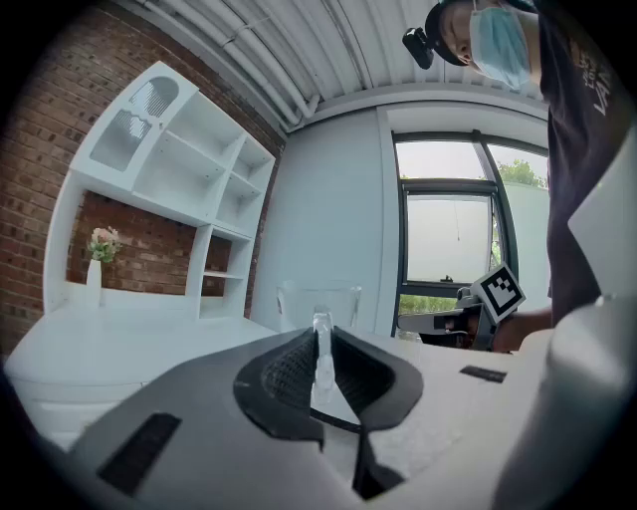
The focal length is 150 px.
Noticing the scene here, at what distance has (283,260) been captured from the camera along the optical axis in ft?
3.946

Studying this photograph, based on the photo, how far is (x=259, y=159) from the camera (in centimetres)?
101.7

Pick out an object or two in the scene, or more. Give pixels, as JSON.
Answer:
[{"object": "glass wall", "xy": [320, 340]}]

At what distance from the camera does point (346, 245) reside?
98.7cm

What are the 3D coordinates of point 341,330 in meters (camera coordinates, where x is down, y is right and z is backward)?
(0.054, 0.015, -0.101)

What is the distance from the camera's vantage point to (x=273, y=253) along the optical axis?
1.266 metres

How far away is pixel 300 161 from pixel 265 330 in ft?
4.889

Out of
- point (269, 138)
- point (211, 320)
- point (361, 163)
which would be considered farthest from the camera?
point (269, 138)

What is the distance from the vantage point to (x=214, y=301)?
0.893 m

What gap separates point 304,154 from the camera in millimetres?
1365

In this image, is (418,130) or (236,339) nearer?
(236,339)

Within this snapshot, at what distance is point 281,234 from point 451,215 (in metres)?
1.477

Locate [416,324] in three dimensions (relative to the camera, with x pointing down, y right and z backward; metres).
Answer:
(0.104, 0.144, -0.192)

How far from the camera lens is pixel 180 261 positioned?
753 millimetres

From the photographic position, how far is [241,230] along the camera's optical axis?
2.771 ft

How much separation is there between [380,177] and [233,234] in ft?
3.440

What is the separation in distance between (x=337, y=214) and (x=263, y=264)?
778 millimetres

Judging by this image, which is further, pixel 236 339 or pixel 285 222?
pixel 285 222
